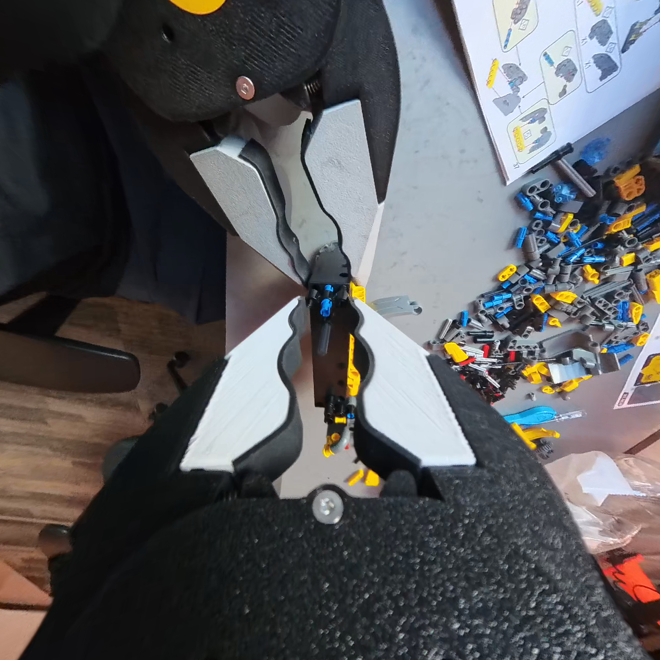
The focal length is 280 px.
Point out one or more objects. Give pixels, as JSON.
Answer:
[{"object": "assembly", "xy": [330, 357]}]

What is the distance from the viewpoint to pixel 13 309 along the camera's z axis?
85.1cm

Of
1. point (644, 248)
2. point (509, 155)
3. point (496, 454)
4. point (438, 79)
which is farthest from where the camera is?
point (644, 248)

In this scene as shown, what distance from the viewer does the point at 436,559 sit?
0.148 feet

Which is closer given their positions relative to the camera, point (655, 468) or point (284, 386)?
point (284, 386)

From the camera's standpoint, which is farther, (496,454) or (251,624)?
(496,454)

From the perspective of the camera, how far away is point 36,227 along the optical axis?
0.23 m

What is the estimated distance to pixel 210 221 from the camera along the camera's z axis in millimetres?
333

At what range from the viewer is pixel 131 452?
6.5cm

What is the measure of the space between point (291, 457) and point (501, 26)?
0.25 metres

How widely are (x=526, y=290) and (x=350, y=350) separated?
191mm

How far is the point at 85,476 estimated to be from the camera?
5.878 feet

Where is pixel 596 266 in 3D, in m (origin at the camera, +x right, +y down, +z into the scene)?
(0.231, -0.055, 0.240)

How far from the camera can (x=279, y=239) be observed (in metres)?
0.14

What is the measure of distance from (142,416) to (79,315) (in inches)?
24.34

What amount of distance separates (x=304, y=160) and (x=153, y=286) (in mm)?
332

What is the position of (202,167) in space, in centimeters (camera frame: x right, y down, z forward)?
(-5.3, -6.7, 11.4)

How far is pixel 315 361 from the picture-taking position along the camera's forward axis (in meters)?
0.18
